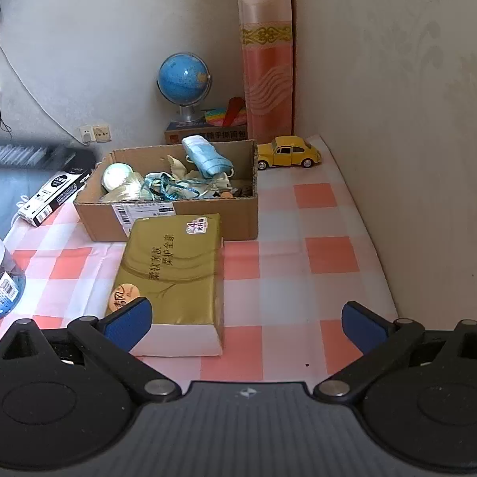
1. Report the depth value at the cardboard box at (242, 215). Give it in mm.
It's about 324 mm away.
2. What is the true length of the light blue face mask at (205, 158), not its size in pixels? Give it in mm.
Looks like 65 mm.
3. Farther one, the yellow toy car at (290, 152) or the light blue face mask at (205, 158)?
That's the yellow toy car.
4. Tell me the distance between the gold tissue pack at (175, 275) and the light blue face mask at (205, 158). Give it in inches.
Roughly 6.1 in.
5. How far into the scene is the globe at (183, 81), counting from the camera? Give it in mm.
The depth is 963 mm.
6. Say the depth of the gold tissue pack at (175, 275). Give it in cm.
About 24.3 cm.
